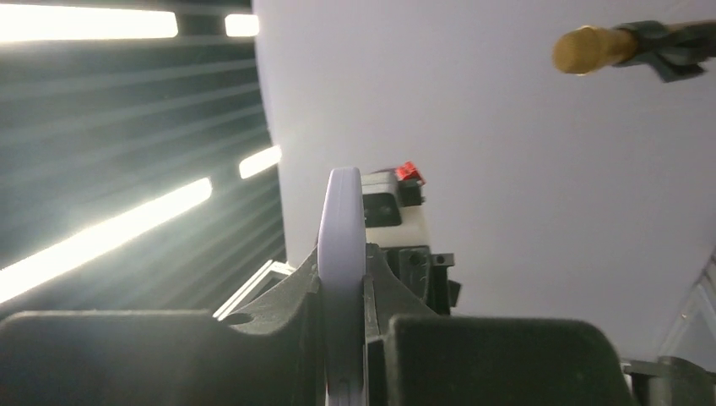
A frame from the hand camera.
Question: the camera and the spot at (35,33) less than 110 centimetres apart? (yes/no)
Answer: No

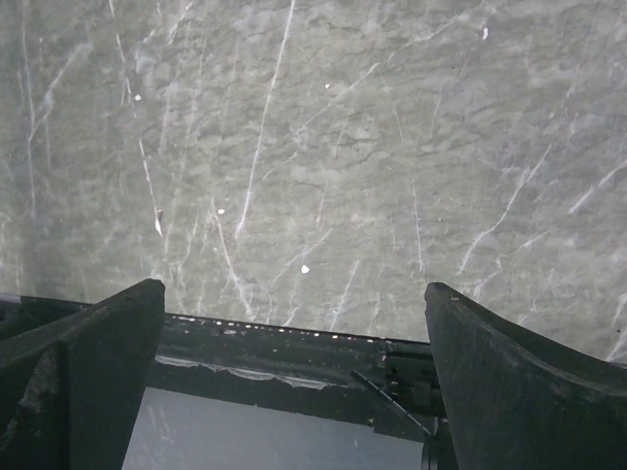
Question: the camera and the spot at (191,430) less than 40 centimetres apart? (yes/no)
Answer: No

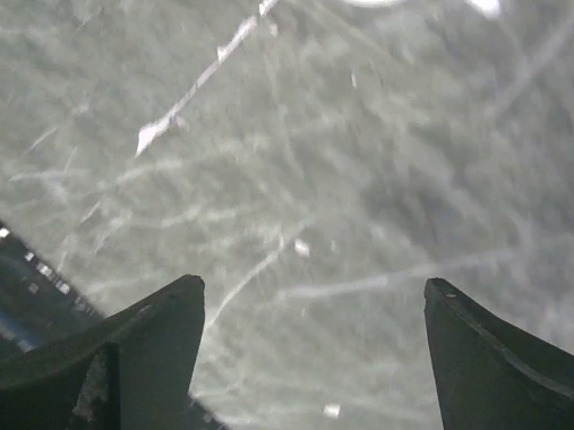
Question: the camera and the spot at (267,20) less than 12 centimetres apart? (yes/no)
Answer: No

